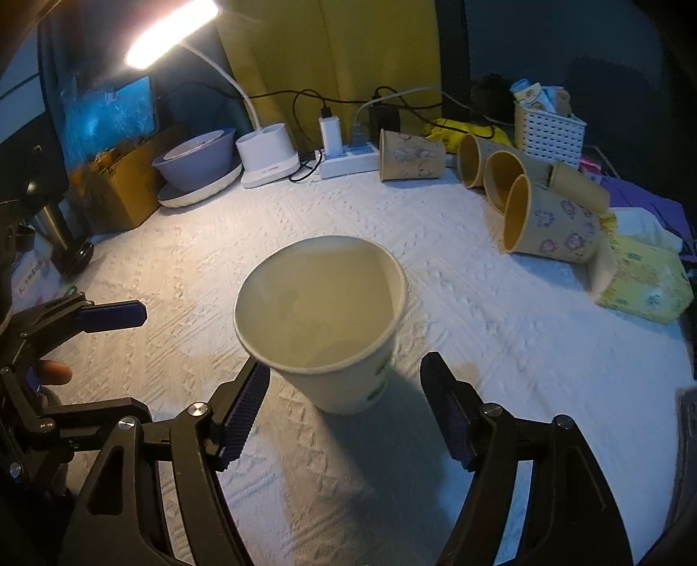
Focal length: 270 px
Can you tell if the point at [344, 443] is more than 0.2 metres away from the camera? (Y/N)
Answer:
N
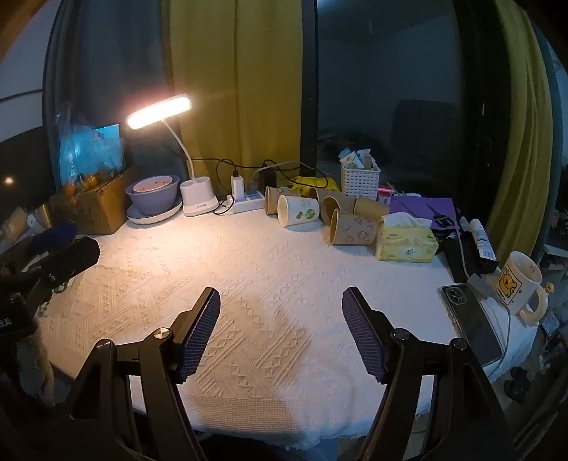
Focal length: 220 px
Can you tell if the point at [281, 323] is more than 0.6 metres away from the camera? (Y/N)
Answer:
N
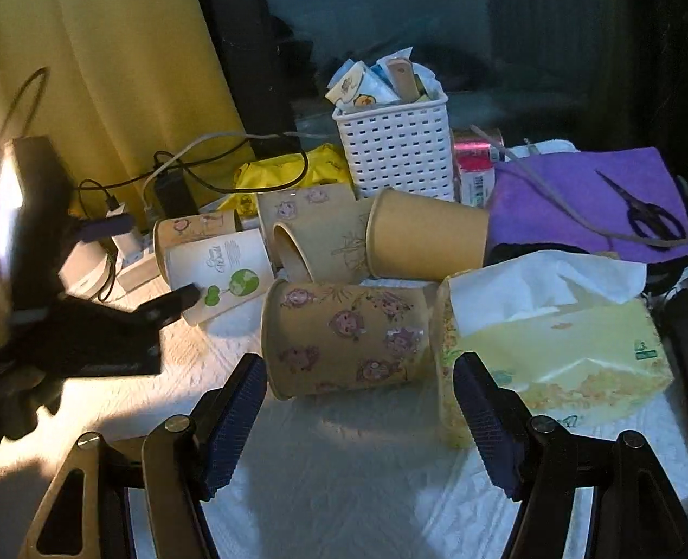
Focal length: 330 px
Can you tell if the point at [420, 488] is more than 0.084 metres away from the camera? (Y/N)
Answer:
Y
